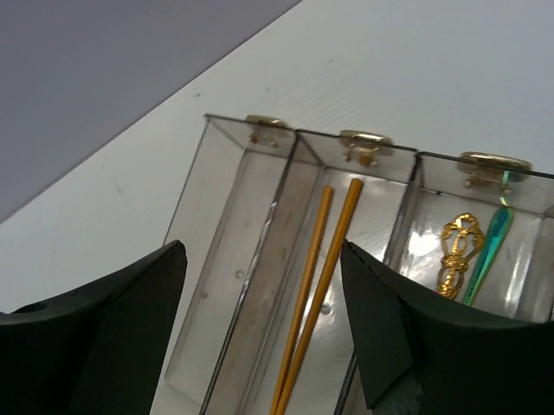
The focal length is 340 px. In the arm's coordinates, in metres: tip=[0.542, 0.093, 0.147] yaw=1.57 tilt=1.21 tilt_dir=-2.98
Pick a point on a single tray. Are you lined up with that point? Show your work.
Single tray: at (227, 259)
Going straight down, the gripper lands at: (333, 277)
Error right in the image: about -0.094 m
Error up in the image: about 0.018 m
Image right, in the arm's axes = (cos(yaw), sin(yaw)) = (cos(1.57), sin(1.57)) = (0.001, 1.000)
Image up, in the arm's axes = (-sin(yaw), cos(yaw)) = (-1.000, 0.001)
Move = error right * image right + error up * image up = -0.094 * (0.001, 1.000) + 0.018 * (-1.000, 0.001) = (-0.018, -0.094) m
Goal = tip + move = (0.542, 0.093) + (-0.018, -0.094) = (0.524, -0.001) m
Distance to move = sqrt((-0.018)^2 + (-0.094)^2) = 0.096 m
Lined up (within 0.02 m)? 0.096 >= 0.02, so no
